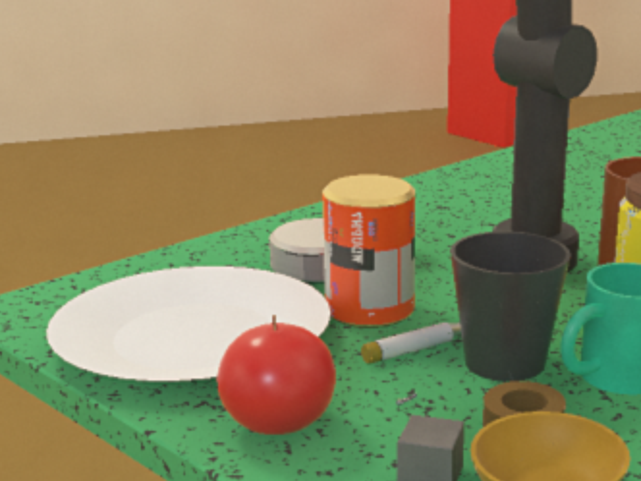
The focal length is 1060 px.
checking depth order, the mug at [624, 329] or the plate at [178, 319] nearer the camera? The mug is closer to the camera.
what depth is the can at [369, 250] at The depth is 845 millimetres.
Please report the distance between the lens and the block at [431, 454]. I'd say 637 millimetres.
